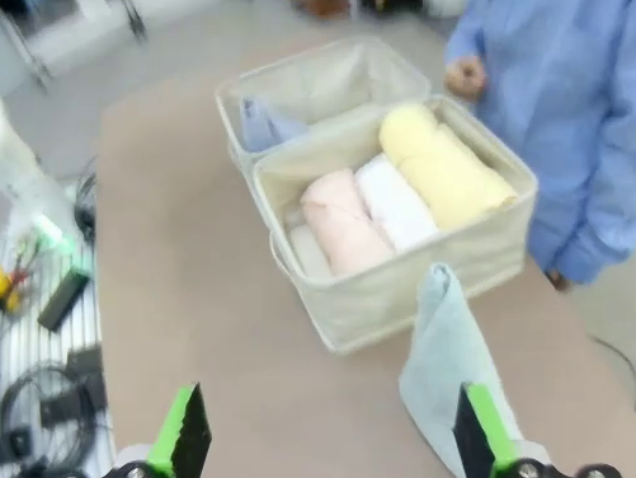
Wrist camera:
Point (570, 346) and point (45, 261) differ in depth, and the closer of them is point (570, 346).
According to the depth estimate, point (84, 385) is 708 millimetres from the camera.
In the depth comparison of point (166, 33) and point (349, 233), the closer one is point (349, 233).
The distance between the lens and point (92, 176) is 1080 millimetres.
